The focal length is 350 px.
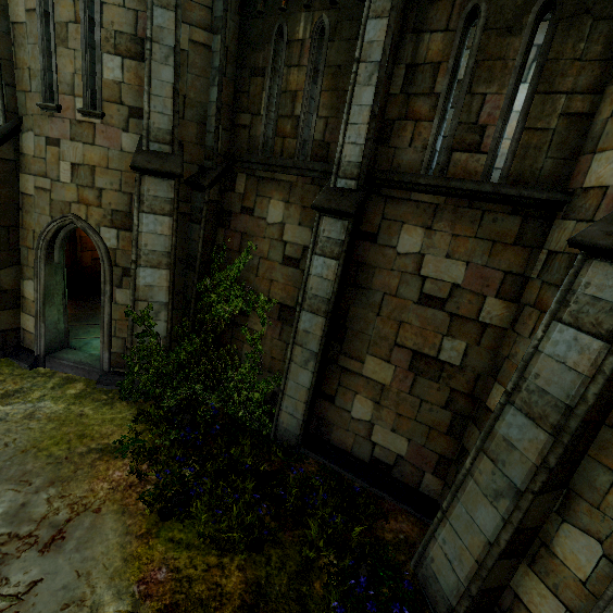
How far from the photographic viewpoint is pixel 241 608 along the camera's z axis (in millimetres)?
4498

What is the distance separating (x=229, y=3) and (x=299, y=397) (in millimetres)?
8258

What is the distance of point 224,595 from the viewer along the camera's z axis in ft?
15.1

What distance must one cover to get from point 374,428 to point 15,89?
1089 cm

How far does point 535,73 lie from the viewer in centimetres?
522

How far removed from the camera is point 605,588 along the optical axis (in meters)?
3.76

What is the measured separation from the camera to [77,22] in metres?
6.98

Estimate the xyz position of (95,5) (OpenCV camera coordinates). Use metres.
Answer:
(-4.19, -5.93, 6.89)

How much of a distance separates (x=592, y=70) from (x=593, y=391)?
442 cm

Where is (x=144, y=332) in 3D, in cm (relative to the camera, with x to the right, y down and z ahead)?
(-380, 61, 801)

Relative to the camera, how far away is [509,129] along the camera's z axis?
27.6 feet

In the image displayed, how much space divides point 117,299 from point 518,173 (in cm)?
866

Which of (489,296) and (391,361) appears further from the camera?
(391,361)

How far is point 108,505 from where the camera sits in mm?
5519

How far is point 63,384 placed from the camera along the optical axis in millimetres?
8531

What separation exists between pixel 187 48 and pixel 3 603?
9.67 m

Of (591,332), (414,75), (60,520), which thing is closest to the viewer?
(591,332)

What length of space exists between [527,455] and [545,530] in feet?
3.88

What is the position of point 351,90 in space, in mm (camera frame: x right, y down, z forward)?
(778, -3751, 6153)

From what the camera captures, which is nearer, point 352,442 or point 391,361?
point 391,361

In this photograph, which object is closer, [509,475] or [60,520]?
[509,475]

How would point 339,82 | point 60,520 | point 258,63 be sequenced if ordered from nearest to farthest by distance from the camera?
point 60,520, point 339,82, point 258,63

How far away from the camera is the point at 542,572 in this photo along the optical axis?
439cm
